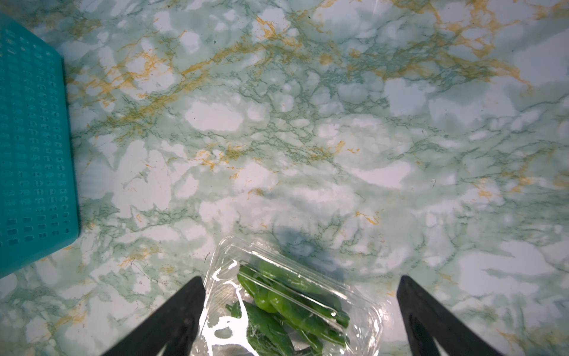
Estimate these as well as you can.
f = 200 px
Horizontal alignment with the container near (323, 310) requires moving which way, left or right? Confirmed: right.
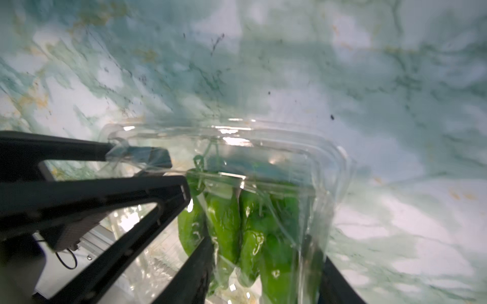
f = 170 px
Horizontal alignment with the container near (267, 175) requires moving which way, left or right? Confirmed: right.
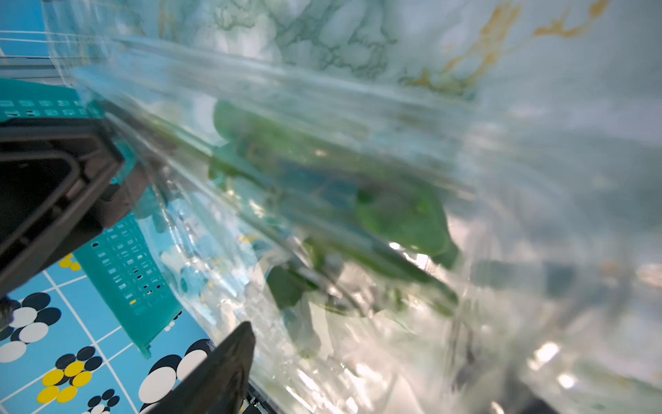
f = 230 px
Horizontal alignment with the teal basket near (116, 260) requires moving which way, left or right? Confirmed: left.
